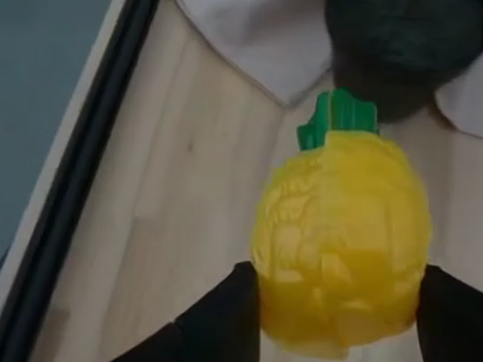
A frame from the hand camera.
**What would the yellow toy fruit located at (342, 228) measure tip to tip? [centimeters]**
approximately 7.1 centimeters

